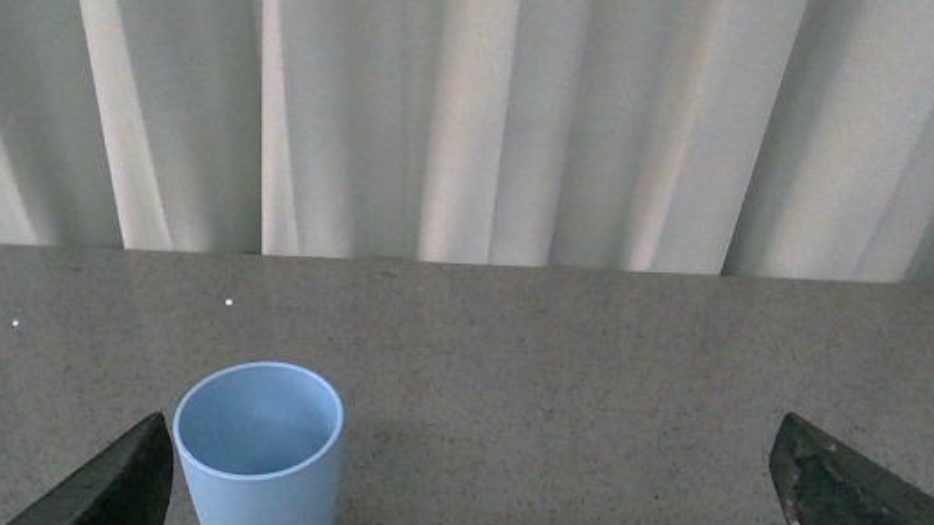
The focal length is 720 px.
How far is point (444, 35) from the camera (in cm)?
57.4
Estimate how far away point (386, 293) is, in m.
0.640
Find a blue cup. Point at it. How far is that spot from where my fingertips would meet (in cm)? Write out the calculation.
Where the fingertips would meet: at (460, 440), depth ≈ 10.2 cm
Blue cup: at (258, 497), depth ≈ 31.4 cm
Forward = object depth - fingertip depth = 31.4 - 10.2 = 21.2 cm
Right of the fingertips ≈ -6.9 cm
Down from the fingertips ≈ 7.0 cm
Distance = sqrt(forward^2 + right^2 + down^2) = sqrt(21.2^2 + (-6.9)^2 + 7.0^2) = 23.4 cm
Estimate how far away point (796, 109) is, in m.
0.604
